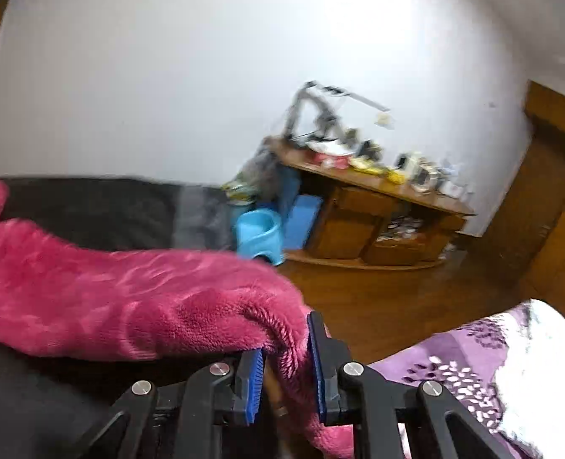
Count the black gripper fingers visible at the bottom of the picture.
Two gripper fingers.

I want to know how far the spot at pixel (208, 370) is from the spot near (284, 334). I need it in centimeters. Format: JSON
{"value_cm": 3.1}

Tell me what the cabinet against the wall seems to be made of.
The cabinet seems to be made of brown wood.

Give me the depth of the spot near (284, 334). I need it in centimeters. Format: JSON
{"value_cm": 9.0}

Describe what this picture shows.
A black two-fingered gripper is at a fuzzy magenta cloth draped over a dark surface, in a room with a cluttered wooden cabinet, blue containers on the floor and a purple and white patterned fabric to the right.

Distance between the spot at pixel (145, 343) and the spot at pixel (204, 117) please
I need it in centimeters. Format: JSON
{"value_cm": 141.1}

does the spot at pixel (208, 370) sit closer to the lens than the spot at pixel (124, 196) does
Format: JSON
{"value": true}

